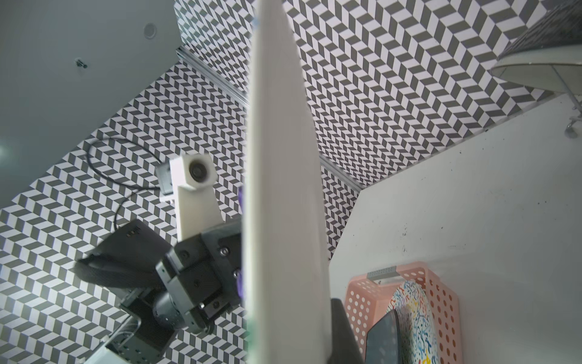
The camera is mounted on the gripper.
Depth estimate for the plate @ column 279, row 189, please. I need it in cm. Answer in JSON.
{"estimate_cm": 6.3}
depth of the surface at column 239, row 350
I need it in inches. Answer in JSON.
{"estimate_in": 25.0}
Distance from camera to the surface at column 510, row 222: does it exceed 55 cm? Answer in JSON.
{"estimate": false}
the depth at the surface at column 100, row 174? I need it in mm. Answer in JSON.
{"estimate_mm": 637}
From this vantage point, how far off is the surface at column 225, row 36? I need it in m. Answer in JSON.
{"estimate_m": 0.641}
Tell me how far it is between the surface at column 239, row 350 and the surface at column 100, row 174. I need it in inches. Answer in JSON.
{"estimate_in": 26.5}
